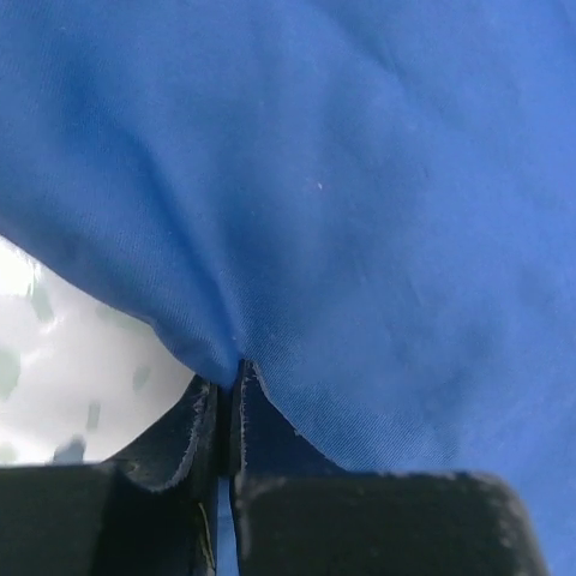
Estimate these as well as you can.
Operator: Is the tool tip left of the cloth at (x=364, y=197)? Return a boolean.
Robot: True
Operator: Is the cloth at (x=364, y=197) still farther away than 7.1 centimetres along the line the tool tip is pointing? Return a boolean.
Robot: False
